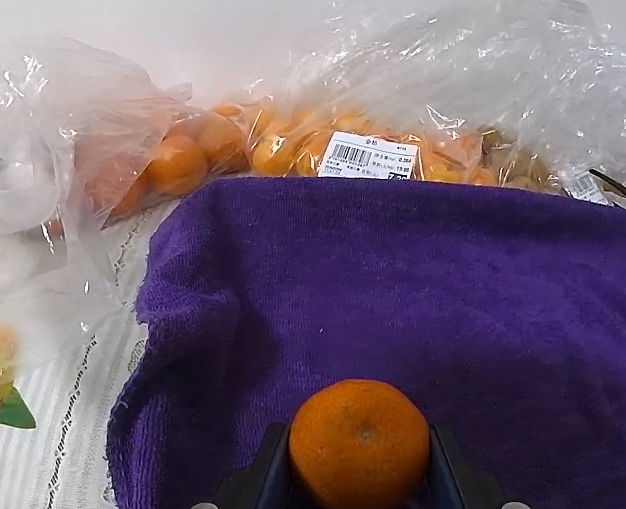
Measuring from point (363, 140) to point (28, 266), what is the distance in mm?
225

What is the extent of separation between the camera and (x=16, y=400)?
0.14m

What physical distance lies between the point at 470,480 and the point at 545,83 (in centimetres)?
32.4

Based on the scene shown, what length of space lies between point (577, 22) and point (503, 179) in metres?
0.19

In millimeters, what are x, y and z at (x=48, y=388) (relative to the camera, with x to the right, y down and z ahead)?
(-120, 52, 147)

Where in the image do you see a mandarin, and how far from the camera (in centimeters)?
(360, 447), 9.4 centimeters

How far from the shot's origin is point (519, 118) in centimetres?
28.1

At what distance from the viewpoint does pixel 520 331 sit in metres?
0.17

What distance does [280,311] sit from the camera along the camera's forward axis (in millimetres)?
178

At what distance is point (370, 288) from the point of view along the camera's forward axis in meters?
0.19

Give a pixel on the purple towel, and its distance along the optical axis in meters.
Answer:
(432,283), 0.197 meters

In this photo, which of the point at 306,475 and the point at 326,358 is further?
the point at 326,358

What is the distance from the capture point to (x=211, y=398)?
0.417 feet

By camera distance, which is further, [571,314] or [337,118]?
[337,118]

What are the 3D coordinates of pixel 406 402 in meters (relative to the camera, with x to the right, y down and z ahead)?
(0.026, 0.041, 0.108)

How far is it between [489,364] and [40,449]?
0.19 metres

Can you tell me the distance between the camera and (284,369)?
6.05 inches

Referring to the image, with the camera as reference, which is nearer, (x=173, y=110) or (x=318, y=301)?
(x=318, y=301)

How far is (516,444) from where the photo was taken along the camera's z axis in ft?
0.42
